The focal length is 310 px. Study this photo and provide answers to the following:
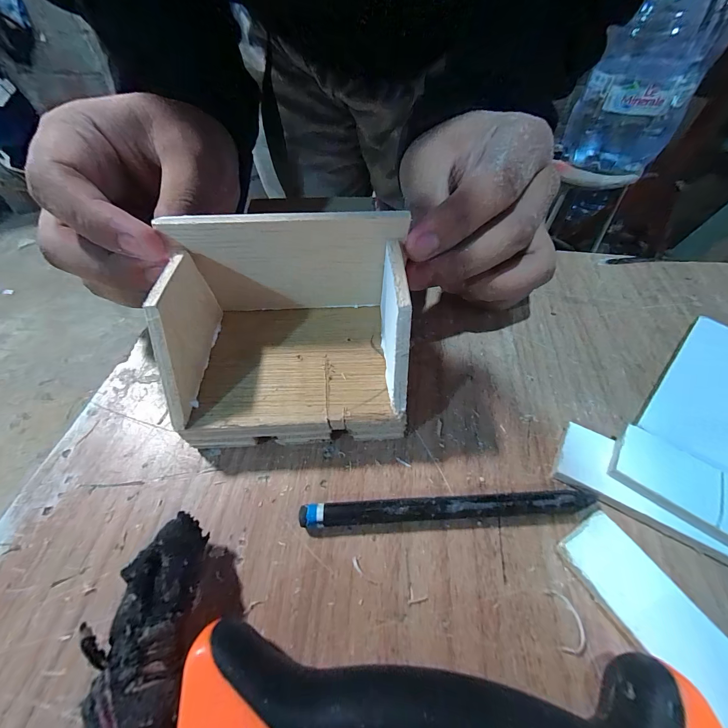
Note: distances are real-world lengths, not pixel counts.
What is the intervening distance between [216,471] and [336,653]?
7.1 cm

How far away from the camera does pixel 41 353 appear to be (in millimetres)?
1120

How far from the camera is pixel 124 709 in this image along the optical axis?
2.75 inches

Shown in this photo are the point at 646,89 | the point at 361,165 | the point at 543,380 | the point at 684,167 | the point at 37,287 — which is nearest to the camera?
the point at 543,380

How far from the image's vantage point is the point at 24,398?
3.297ft

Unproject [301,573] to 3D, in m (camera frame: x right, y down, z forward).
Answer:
(-0.020, 0.067, 0.100)

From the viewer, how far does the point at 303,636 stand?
0.300ft

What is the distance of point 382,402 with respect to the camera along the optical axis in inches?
4.61

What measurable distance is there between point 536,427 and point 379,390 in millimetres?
69

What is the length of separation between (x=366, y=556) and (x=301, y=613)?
0.081ft

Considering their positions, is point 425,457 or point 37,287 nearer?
point 425,457

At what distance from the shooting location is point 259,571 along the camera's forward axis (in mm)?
101

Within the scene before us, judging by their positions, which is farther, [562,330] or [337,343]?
[562,330]

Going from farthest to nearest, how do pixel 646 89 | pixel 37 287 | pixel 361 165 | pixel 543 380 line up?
pixel 37 287 → pixel 646 89 → pixel 361 165 → pixel 543 380

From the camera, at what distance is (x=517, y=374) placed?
0.485 ft

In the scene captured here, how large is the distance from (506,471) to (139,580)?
121mm

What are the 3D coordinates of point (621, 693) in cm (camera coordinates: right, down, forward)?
(6.1, 7.8, 7.4)

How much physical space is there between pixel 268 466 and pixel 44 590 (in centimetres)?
7.4

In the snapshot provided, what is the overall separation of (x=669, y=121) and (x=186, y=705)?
1.26 meters

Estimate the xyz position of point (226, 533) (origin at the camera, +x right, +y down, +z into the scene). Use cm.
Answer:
(-4.7, 5.8, 10.7)

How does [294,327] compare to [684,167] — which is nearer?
[294,327]

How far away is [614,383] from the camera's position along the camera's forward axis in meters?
0.14

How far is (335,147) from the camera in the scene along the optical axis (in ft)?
1.49
